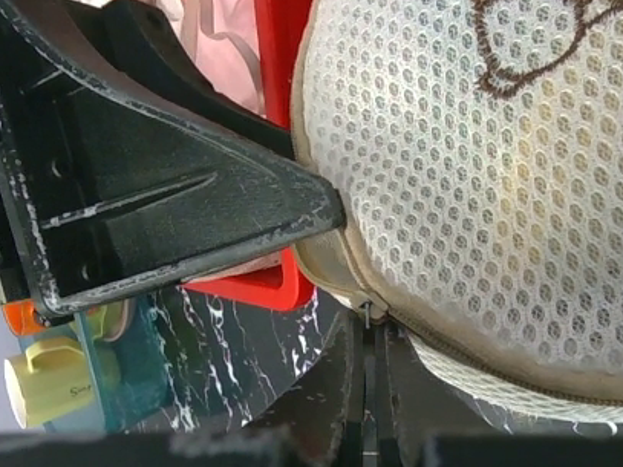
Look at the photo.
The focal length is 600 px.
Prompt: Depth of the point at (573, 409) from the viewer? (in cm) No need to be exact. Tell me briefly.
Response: Along the camera's viewing axis, the point at (573, 409) is 12cm out.

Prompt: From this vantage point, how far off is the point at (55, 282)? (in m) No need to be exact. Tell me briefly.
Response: The depth of the point at (55, 282) is 0.17m.

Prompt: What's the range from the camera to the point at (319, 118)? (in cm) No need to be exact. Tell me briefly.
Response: The range from the camera to the point at (319, 118) is 16cm.

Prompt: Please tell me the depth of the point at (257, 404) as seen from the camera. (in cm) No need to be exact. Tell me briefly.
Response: The distance from the camera to the point at (257, 404) is 53cm.

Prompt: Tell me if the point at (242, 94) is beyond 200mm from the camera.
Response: Yes.

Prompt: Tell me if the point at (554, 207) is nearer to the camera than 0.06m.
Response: No.

